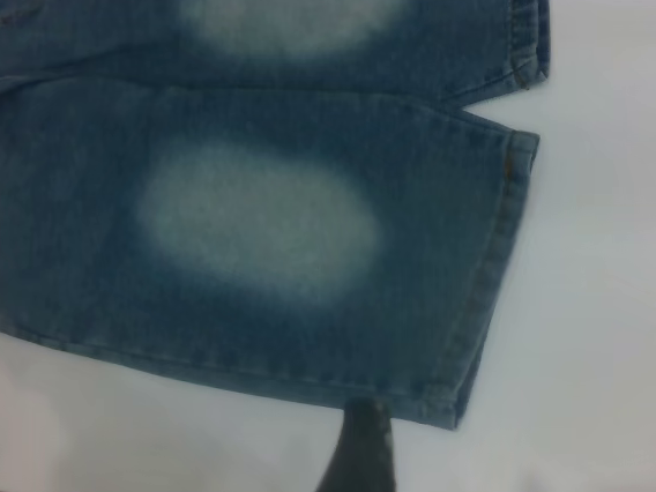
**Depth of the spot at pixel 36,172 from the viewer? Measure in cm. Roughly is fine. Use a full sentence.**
Seen from the camera, the spot at pixel 36,172 lies at a depth of 52 centimeters.

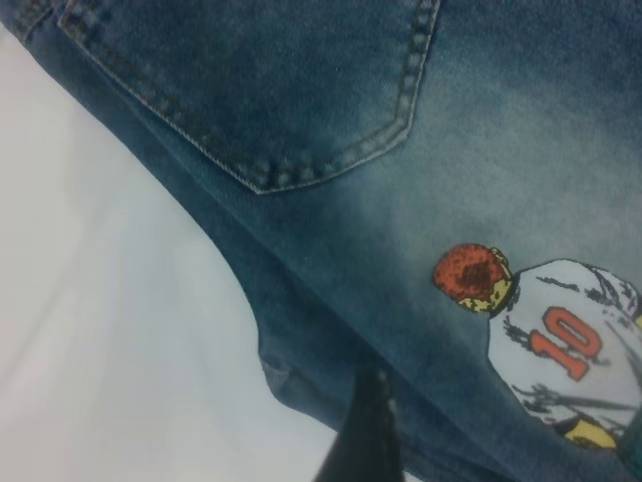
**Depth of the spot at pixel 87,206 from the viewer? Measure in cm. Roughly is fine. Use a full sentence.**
Seen from the camera, the spot at pixel 87,206 lies at a depth of 28 centimeters.

